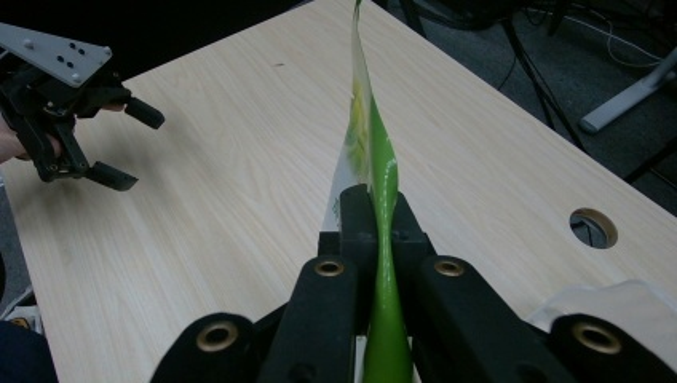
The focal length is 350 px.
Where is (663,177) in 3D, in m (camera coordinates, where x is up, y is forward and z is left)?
(0.041, 1.077, -1.017)

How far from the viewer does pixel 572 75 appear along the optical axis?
1341 millimetres

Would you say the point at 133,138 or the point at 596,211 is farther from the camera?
the point at 133,138

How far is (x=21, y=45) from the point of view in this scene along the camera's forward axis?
10.44 inches

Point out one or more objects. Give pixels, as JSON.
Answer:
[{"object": "bag", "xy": [372, 160]}]

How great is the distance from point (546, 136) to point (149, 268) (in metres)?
0.50

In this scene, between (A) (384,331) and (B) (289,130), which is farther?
(B) (289,130)

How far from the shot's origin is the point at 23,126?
29.5 centimetres

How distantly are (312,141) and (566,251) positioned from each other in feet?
1.02

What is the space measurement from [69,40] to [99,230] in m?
0.20

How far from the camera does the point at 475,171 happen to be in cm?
41.6

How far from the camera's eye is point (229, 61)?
0.52m

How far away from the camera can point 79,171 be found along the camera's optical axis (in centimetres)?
31.3

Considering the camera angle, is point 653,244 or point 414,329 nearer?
point 414,329

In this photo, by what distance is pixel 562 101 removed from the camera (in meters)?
1.27

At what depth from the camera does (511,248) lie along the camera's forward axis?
36.6cm

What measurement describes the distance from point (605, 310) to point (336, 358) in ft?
1.11

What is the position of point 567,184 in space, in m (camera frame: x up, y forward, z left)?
(0.008, 0.405, -0.270)
